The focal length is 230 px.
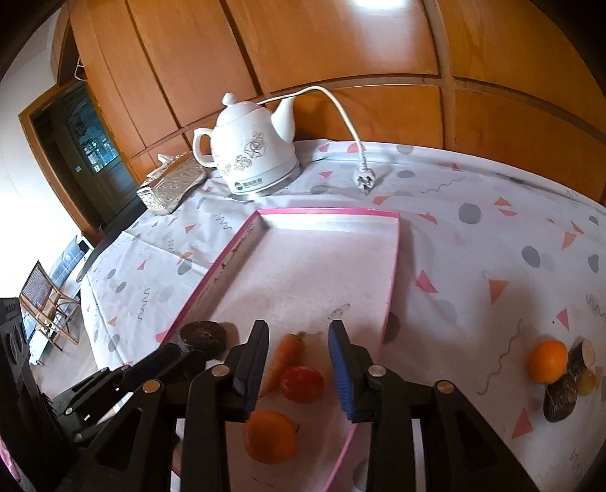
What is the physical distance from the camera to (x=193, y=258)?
1.095 ft

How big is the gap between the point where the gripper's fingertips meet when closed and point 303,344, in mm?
49

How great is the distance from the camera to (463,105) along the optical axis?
0.781 feet

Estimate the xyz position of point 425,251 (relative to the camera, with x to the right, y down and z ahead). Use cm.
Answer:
(13.5, -1.3, 21.8)

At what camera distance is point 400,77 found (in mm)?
265

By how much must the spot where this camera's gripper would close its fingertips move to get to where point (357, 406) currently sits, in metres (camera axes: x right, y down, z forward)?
(0.019, 0.012, -0.063)

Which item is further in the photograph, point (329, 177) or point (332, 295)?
point (329, 177)

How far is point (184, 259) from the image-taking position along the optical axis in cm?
33.9

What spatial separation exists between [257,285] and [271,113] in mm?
305

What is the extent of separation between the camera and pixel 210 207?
0.43 m

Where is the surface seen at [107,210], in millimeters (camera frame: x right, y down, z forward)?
(-3256, -911, 2946)

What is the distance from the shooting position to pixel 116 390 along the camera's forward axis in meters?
0.11

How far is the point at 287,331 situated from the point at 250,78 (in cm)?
52.1

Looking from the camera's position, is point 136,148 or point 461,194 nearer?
point 461,194

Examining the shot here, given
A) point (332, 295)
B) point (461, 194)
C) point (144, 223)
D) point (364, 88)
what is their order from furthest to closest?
point (144, 223) > point (364, 88) > point (461, 194) > point (332, 295)

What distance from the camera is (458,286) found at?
18.4cm

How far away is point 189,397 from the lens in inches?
2.38

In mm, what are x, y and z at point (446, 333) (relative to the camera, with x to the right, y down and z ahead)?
(124, 58, 159)

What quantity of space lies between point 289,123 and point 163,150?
723 mm

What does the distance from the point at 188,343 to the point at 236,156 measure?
299 mm

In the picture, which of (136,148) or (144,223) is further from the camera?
(136,148)

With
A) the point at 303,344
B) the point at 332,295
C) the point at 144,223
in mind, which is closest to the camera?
the point at 303,344

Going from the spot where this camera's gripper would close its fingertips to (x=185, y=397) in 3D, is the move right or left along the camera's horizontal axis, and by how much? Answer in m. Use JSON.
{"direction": "left", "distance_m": 0.040}

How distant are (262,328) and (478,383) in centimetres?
17.0

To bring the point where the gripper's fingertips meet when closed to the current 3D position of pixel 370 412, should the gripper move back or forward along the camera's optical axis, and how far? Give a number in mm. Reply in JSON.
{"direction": "back", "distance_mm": 65}

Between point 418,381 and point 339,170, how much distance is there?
353 mm

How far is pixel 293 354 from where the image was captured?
0.17m
